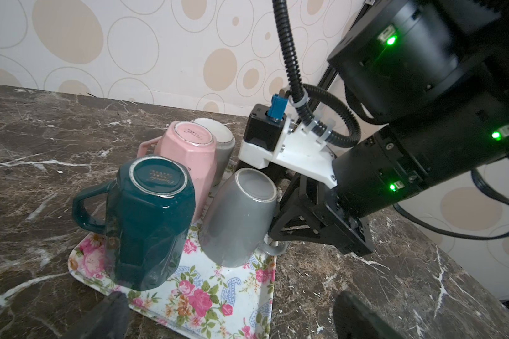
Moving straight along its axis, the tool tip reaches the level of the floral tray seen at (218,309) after 8.8 cm.
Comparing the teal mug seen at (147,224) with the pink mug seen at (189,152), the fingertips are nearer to the teal mug.
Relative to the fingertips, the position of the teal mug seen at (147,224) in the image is higher.
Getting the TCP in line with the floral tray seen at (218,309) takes 1.1 cm left and 13.0 cm down.
